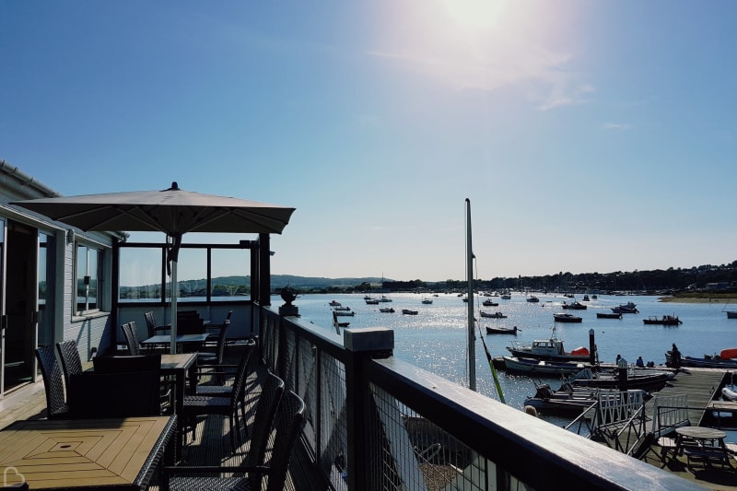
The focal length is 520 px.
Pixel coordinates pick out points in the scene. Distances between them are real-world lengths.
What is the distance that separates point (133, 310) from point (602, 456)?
10.8 metres

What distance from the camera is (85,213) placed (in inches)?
204

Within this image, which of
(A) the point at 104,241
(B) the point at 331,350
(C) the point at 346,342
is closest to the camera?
(C) the point at 346,342

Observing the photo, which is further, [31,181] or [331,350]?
[31,181]

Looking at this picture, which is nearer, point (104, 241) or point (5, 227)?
point (5, 227)

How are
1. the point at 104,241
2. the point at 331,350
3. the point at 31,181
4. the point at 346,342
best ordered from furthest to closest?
1. the point at 104,241
2. the point at 31,181
3. the point at 331,350
4. the point at 346,342

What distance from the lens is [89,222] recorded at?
5836 mm

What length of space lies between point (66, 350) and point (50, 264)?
13.5ft

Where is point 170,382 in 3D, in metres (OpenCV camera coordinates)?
(-1.64, 1.14, 4.29)

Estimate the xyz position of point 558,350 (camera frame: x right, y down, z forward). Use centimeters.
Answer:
(1511, 834, 4097)

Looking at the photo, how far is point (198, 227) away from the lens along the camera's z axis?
616 cm

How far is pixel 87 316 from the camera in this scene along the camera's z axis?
29.4 feet

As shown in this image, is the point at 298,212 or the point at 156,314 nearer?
the point at 298,212

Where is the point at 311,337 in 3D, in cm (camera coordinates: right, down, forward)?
(-40, 65, 363)

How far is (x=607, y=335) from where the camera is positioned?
64125 millimetres

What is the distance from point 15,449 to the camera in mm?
2244

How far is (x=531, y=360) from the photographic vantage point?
40375 mm

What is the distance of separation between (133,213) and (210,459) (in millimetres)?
2582

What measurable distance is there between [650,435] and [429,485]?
1956 cm

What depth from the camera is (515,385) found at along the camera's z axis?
124ft

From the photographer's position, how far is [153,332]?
7.65m

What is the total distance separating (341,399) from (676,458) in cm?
1808

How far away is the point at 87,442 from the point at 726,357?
45.5m
